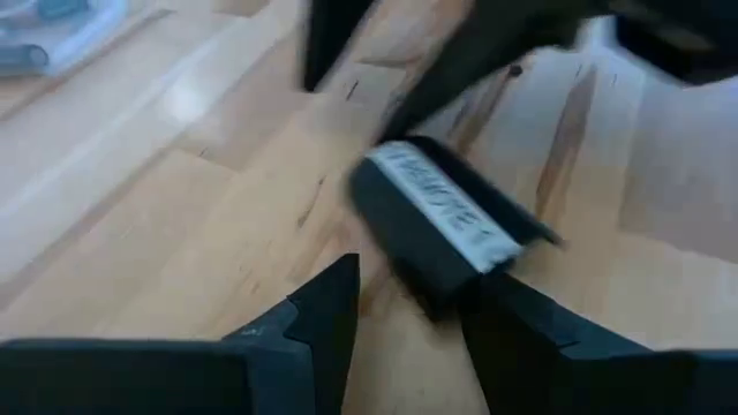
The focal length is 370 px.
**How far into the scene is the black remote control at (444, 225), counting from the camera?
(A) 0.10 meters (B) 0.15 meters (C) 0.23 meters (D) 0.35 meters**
A

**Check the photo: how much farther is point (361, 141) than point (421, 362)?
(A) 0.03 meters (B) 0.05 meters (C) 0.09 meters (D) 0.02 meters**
B

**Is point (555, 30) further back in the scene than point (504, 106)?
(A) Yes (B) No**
B

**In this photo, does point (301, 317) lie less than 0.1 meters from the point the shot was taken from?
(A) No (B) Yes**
B

